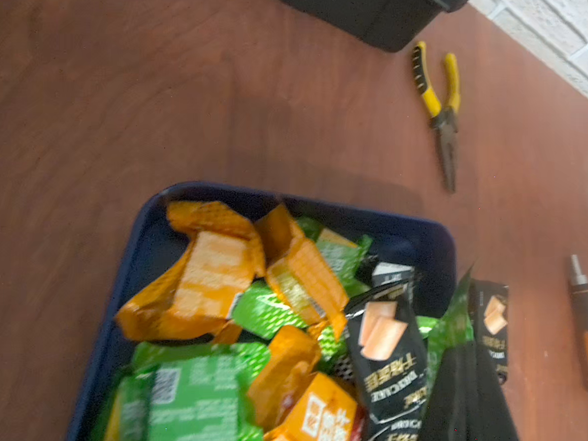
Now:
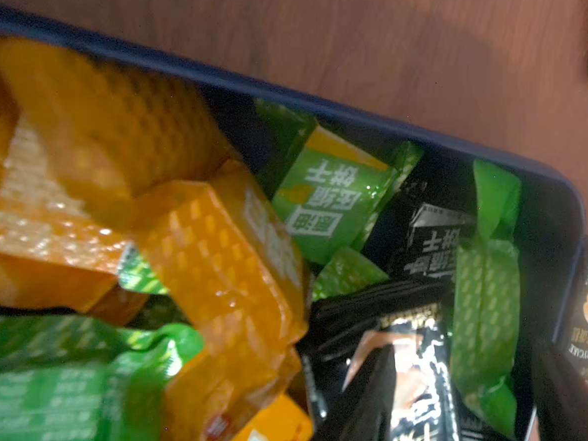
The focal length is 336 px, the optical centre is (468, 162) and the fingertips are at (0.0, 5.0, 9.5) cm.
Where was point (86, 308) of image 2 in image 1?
[217, 333]
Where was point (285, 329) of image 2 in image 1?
[338, 301]
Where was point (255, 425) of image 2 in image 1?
[311, 389]
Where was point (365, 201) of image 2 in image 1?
[348, 264]
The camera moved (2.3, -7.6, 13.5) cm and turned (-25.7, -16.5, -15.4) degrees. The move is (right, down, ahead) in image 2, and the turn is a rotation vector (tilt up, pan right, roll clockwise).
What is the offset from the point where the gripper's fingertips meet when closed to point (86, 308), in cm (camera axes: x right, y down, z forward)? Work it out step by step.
Same point in image 1: (217, 333)
Lens distortion: small
Corrected for the turn = (217, 333) rotated by (25.7, 16.5, 15.4) degrees = (345, 114)
Disparity in x = 345 - 86 = 259 px
Pixels from centre = 345 - 468 = -123 px
Depth = (focal length * move right - pixels from centre * move ahead) / disparity = (336 * 2.3 - (-123) * 13.5) / 259 = (772.8 - (-1660.5)) / 259 = 2433.3 / 259 = 9.4 cm
Right of the camera: about -10.7 cm
Down from the camera: about 3.8 cm
Offset = (right, down, depth) - fingertips = (-10.7, 3.8, 9.4) - (0.0, 5.0, 9.5) = (-10.7, -1.2, -0.1) cm
Between the fingers? no
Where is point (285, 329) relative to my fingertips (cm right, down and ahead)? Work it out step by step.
Same point in image 1: (338, 301)
Lens distortion: small
Corrected for the turn = (338, 301) rotated by (25.7, 16.5, 15.4) degrees = (436, 118)
Disparity in y = 118 - 329 = -211 px
Pixels from centre = 118 - 162 = -44 px
Depth = (focal length * move down - pixels from centre * move ahead) / disparity = (336 * (-7.6) - (-44) * 13.5) / (-211) = (-2553.6 - (-594)) / (-211) = -1959.6 / (-211) = 9.3 cm
Right of the camera: about -5.1 cm
Down from the camera: about 4.3 cm
Offset = (right, down, depth) - fingertips = (-5.1, 4.3, 9.3) - (0.0, 5.0, 9.5) = (-5.1, -0.7, -0.2) cm
Between the fingers? no
